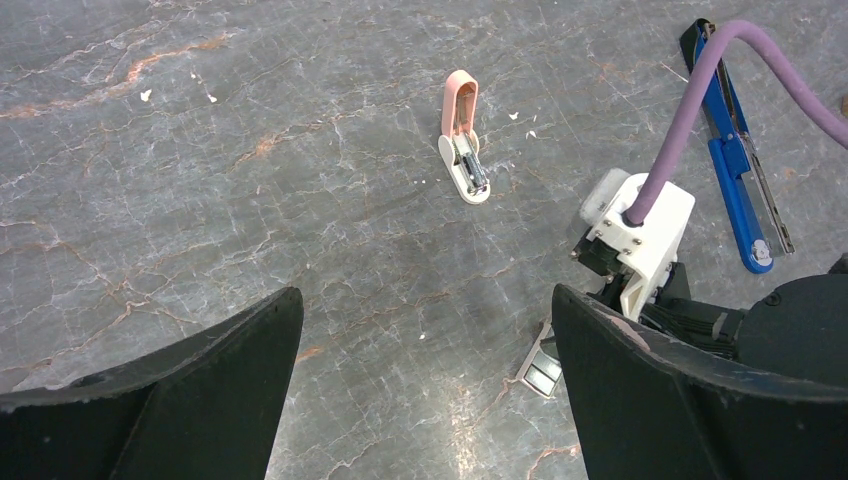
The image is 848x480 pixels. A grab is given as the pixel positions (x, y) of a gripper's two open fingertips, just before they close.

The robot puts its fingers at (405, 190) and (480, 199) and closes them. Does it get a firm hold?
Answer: No

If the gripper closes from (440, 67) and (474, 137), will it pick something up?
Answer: Yes

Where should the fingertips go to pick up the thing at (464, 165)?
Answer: [[415, 100], [493, 111]]

